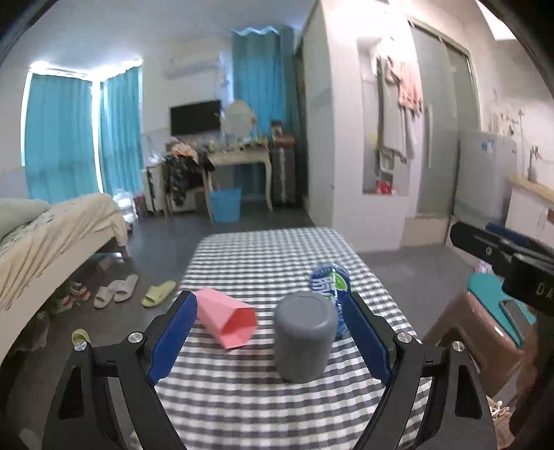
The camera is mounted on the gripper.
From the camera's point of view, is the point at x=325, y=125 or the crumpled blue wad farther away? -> No crumpled blue wad visible
Point to the grey cup, then give the depth in centimetres. -> x=304, y=341, 17.9 cm
Where in the image can you see the checked table? -> x=270, y=249
Looking at this photo, is the point at x=323, y=323 or the point at x=371, y=354 farther from where the picture was taken? -> The point at x=323, y=323
